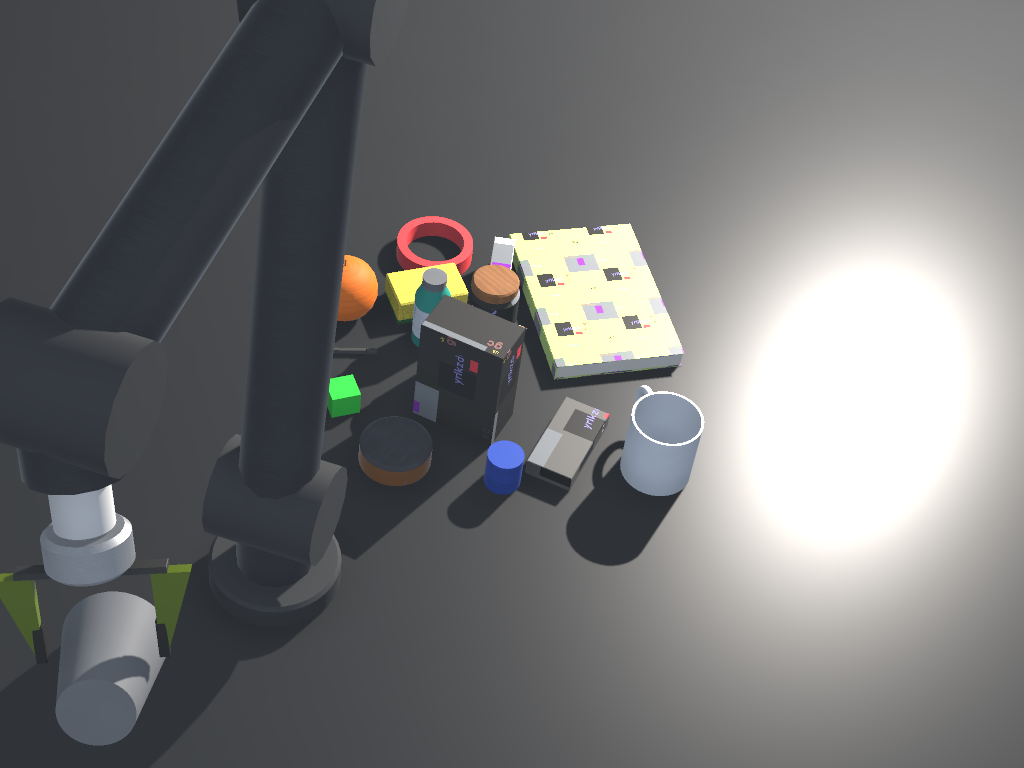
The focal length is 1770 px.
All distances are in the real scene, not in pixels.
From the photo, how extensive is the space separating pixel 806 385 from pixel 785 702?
483 millimetres

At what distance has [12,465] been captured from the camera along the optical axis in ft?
6.625

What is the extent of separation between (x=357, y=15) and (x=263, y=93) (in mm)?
108

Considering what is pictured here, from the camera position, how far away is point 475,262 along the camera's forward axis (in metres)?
2.333

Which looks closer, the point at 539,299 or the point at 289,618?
the point at 289,618

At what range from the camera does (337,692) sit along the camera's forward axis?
185.7cm

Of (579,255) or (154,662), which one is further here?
(579,255)

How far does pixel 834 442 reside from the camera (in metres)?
2.177

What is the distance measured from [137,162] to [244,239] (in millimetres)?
209

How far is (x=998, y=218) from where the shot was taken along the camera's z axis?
8.229 ft

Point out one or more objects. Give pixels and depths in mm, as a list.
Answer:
- mug (653,457): 2042 mm

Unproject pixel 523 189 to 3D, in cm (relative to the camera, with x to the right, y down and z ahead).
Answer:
(1.6, -26.8, 244.4)

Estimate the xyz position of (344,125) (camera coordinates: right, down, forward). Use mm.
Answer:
(-147, -227, 1559)

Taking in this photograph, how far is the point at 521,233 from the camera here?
92.40 inches

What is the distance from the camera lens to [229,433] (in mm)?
2086

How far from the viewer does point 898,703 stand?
1.921 metres

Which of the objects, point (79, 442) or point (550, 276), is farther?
point (550, 276)

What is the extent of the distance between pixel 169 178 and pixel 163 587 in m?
0.325
